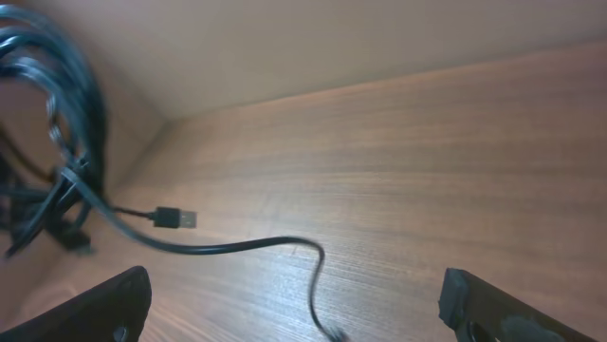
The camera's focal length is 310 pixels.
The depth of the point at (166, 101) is 0.967 meters.
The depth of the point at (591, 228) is 0.295 meters.
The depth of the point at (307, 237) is 0.457 meters.
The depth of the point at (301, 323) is 0.377 meters.
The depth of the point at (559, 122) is 0.379 meters.
